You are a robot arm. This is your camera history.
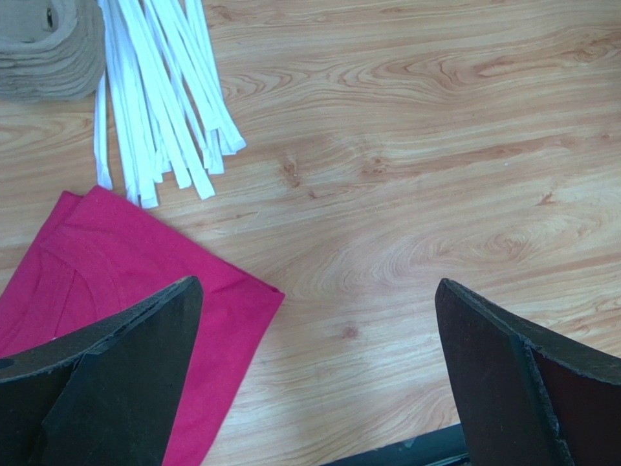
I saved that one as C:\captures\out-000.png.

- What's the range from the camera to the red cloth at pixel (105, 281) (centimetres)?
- Approximately 37.4 cm.
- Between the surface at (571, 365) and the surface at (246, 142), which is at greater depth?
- The surface at (246, 142).
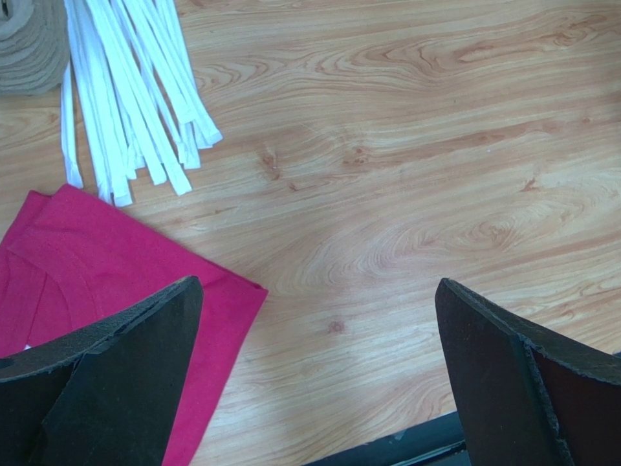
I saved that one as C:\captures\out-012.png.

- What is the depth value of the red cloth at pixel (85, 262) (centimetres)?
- Approximately 36.0 cm.
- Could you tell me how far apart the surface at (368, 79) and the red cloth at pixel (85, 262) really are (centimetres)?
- Approximately 32.3 cm.
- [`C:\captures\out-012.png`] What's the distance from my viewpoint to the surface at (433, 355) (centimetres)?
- Approximately 42.1 cm.
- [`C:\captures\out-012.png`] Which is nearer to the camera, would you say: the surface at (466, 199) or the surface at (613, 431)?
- The surface at (613, 431).
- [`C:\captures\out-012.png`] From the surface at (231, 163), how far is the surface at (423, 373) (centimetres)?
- Approximately 28.1 cm.
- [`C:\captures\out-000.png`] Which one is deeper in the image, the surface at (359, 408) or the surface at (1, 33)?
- The surface at (359, 408).
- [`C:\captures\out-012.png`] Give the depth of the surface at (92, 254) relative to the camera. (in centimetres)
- Approximately 36.2 cm.
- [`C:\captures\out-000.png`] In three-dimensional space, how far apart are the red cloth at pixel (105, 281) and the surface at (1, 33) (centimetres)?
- Approximately 21.3 cm.
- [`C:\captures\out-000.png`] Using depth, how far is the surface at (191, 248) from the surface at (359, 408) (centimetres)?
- Approximately 22.4 cm.
